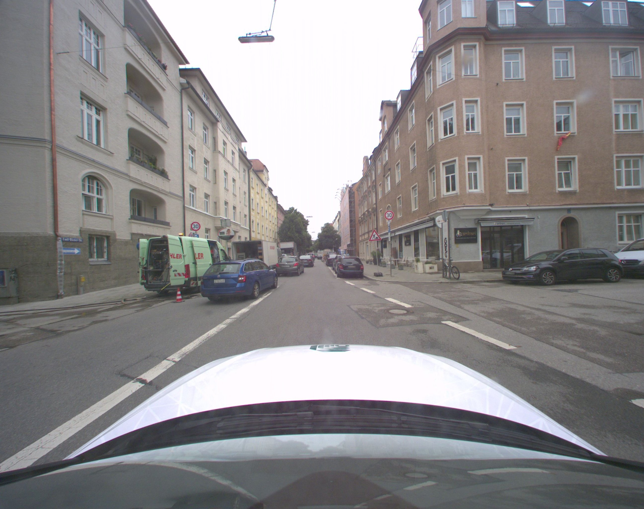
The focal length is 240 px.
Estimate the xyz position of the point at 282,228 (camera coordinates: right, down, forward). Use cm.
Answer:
(-1132, -617, 6125)

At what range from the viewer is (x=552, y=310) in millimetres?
5761

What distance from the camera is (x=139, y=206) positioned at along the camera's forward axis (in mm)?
17809

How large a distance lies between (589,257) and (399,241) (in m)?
14.9

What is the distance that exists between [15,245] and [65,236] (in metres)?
1.48

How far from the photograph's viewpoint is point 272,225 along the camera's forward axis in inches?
2349

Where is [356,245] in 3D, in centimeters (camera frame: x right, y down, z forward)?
(643, -164, 5105)

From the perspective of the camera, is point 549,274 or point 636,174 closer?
point 549,274

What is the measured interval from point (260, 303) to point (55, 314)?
646 cm

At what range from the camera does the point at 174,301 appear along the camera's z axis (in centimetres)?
907

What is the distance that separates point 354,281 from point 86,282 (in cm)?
1338

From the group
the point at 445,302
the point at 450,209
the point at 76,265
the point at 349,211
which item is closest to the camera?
the point at 445,302

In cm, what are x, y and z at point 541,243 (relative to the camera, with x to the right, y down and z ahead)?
(1298, -56, 1456)

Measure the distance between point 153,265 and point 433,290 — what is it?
11.6m

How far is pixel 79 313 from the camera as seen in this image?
7.53 m

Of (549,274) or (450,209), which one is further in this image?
(450,209)

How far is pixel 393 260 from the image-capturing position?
2435 centimetres

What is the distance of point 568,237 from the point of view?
1520cm

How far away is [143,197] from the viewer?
57.5 feet

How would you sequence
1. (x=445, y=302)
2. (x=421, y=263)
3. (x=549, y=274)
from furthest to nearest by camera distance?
(x=421, y=263) → (x=549, y=274) → (x=445, y=302)

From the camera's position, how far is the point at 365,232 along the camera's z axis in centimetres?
4099

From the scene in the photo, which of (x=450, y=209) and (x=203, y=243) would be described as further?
(x=450, y=209)

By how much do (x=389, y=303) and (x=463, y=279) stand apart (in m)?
6.60
